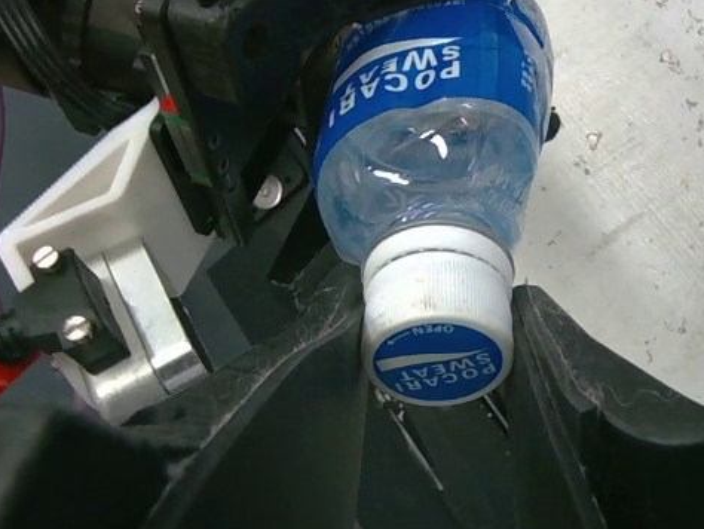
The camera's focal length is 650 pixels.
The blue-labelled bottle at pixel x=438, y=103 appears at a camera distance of 137 mm.
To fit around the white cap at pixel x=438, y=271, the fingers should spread 27 mm.
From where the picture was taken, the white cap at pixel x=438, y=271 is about 119 mm away.
